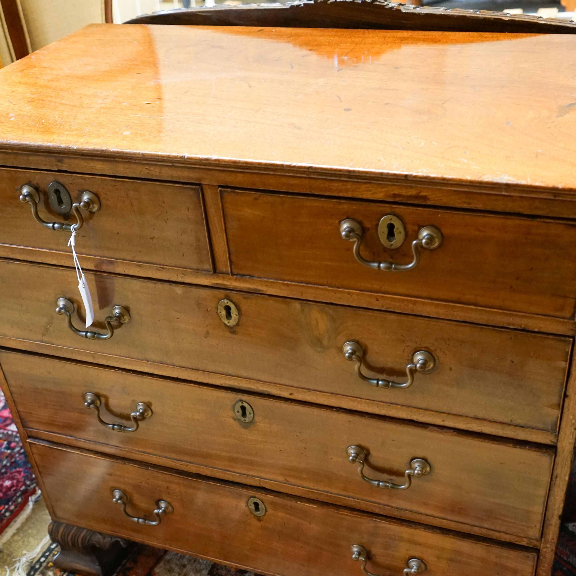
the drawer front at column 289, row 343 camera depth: 151 cm
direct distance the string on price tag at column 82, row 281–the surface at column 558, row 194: 64 cm
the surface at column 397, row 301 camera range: 141 cm
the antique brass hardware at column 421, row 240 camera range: 135 cm
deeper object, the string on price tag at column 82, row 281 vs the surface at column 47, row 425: the surface at column 47, row 425
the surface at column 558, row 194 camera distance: 127 cm
